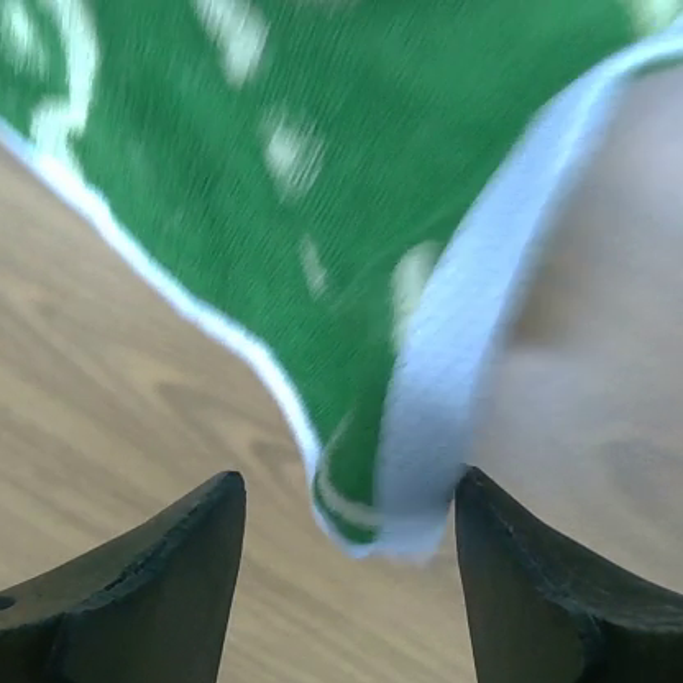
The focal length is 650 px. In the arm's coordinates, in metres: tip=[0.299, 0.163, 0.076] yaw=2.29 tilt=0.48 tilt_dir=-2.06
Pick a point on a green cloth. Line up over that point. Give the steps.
Green cloth: at (335, 214)
Going straight down, the gripper lands at: (373, 420)
Gap right in the image ≈ -0.011 m
Gap up in the image ≈ 0.052 m
Image right, in the arm's axes = (cos(yaw), sin(yaw)) = (cos(2.29), sin(2.29)) = (-0.659, 0.752)
Image up, in the arm's axes = (-sin(yaw), cos(yaw)) = (-0.752, -0.659)
Move = gap right × image right + gap up × image up = -0.011 × (-0.659, 0.752) + 0.052 × (-0.752, -0.659) = (-0.032, -0.043) m
New position = tip + move = (0.299, 0.163) + (-0.032, -0.043) = (0.267, 0.120) m
Distance to move = √((-0.032)² + (-0.043)²) = 0.054 m
Lined up before the move (within 0.02 m)? 0.054 ≥ 0.02, so no
